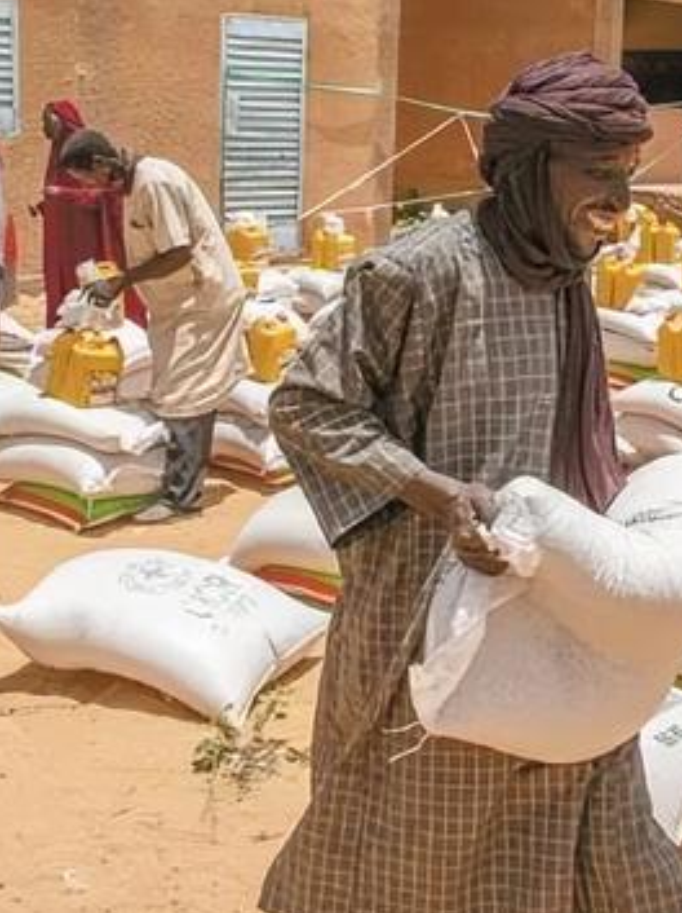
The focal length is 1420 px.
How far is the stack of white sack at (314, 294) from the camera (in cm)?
769.1
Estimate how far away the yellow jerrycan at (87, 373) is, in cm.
519.1
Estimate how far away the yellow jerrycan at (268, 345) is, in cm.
583.6
